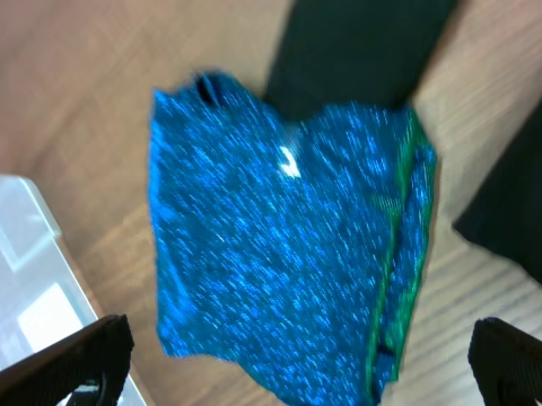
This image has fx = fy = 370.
Q: lateral offset of the black cloth at <357, 45> from the end effector's fingertips. Give it in centimetres. Digits only. Count right as positive.
+3.6
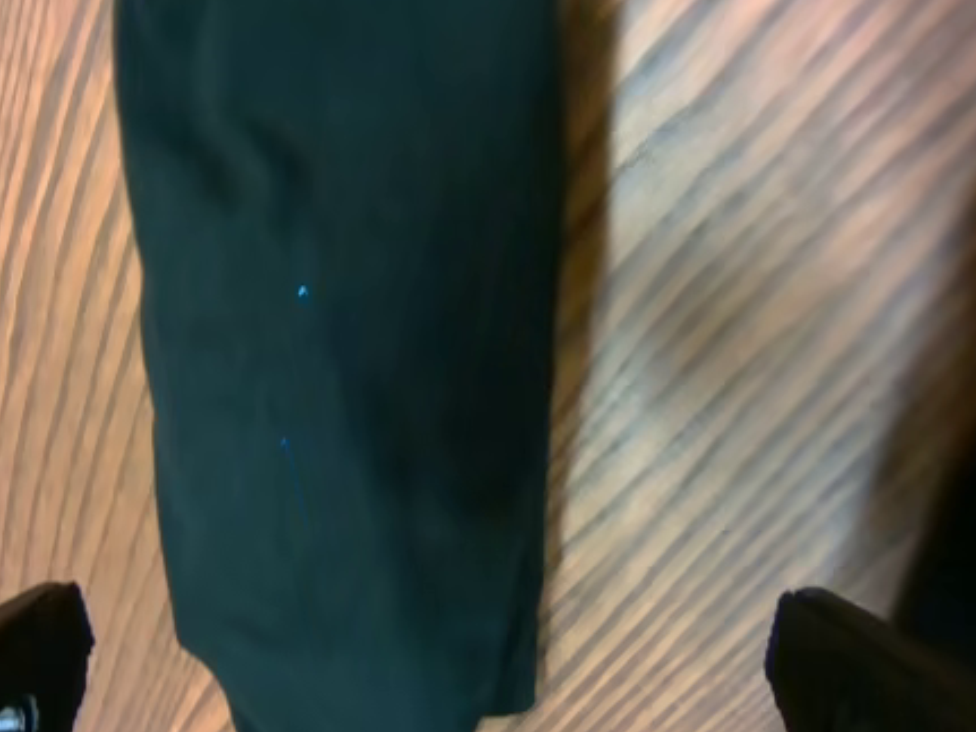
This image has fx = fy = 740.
Q: lateral offset of the black cloth at <340, 73> from the end effector's fingertips. Give it in centimetres. Digits only. Use signs: + is right.
-1.9
